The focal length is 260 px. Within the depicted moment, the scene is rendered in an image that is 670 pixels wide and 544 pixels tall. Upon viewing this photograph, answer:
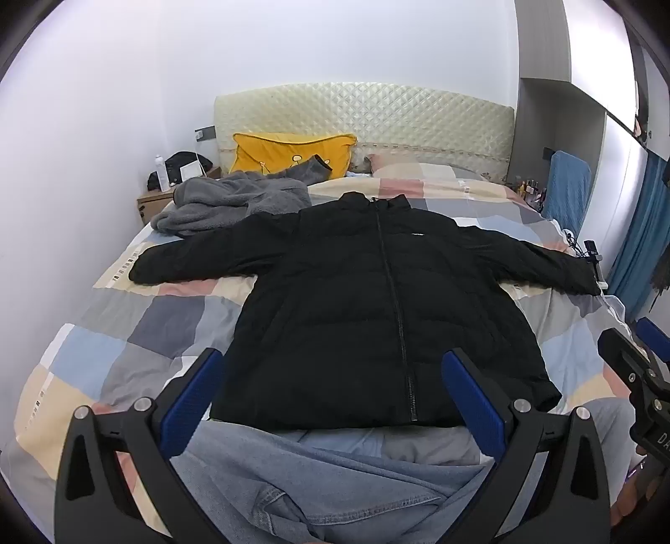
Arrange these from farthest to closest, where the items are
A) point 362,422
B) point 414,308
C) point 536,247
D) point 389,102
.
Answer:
point 389,102 > point 536,247 > point 414,308 > point 362,422

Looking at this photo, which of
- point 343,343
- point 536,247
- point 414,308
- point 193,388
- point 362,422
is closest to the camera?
point 193,388

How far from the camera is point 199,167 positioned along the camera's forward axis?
1291mm

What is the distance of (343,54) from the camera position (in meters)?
1.00

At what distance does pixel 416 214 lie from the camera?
2.320 feet

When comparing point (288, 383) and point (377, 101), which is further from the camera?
point (377, 101)

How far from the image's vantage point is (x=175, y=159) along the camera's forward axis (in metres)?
1.34

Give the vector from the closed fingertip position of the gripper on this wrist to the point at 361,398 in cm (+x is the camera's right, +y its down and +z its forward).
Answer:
(3.6, 11.4, 15.4)

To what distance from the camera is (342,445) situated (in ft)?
0.95

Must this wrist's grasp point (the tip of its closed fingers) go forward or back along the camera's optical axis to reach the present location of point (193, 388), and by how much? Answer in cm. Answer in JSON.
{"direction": "back", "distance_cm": 5.0}

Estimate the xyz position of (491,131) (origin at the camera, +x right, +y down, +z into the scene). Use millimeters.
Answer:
(911, -819, 1087)

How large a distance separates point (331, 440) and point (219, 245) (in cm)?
52.0

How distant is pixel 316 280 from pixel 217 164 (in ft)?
4.54

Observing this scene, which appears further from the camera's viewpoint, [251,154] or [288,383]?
[251,154]

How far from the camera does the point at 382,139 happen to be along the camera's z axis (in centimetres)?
121.3

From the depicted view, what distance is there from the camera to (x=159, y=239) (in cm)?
75.2

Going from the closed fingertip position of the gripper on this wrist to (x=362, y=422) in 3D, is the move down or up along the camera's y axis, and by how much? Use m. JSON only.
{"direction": "down", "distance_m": 0.145}

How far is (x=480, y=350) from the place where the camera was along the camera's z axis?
357mm

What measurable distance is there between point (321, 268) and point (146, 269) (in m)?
0.50

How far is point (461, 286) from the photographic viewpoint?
19.55 inches

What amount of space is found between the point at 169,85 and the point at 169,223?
4.068 ft

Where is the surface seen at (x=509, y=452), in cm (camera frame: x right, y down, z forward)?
(4.8, 4.8, 4.4)

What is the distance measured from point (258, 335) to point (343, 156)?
3.323ft

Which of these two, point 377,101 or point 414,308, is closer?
point 414,308

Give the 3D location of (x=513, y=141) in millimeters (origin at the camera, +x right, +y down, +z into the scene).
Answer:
(1088, -805, 1101)

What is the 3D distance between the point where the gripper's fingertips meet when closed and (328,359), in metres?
0.22

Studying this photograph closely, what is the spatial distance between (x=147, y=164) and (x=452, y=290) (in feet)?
5.75
